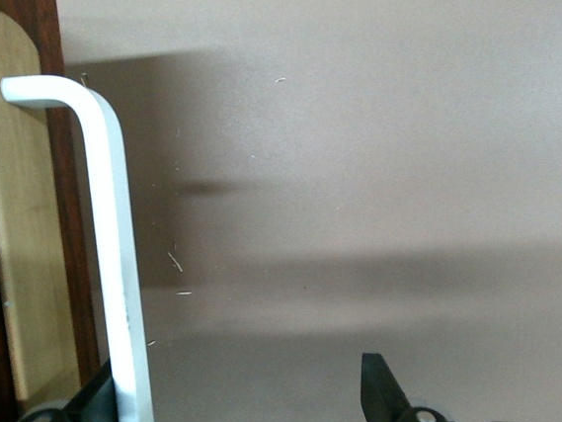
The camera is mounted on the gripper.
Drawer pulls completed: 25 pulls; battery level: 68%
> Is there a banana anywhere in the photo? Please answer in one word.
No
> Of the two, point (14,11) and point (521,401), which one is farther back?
point (521,401)
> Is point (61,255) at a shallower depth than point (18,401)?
no
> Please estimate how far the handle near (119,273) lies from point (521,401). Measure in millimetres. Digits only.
299
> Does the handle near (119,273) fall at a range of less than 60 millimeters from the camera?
no
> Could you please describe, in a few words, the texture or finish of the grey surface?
Smooth with a soft sheen
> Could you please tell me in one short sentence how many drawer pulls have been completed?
25 drawer pulls have been completed.
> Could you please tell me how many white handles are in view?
There is one white handle in view.
